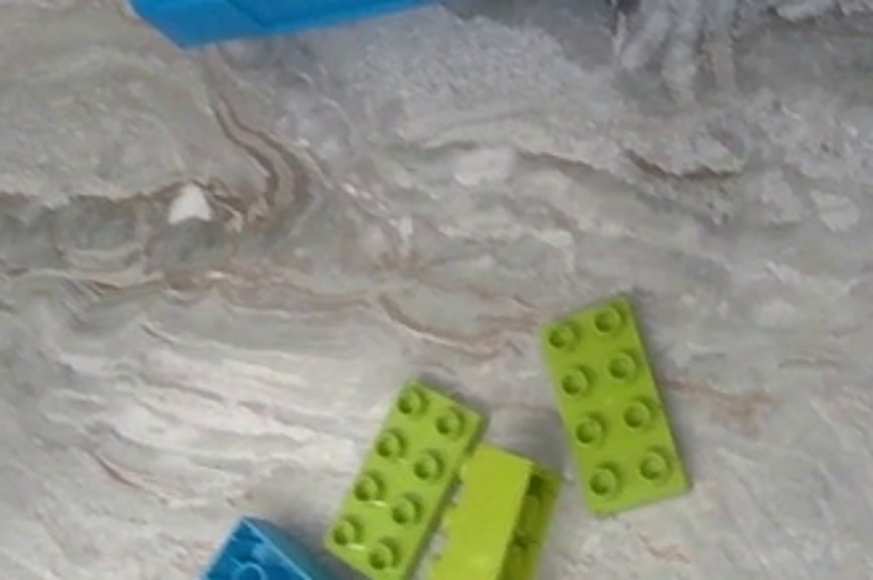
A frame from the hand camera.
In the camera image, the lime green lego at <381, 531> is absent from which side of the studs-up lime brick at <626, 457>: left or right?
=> right
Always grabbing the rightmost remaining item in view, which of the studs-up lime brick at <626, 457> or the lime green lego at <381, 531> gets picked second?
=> the lime green lego
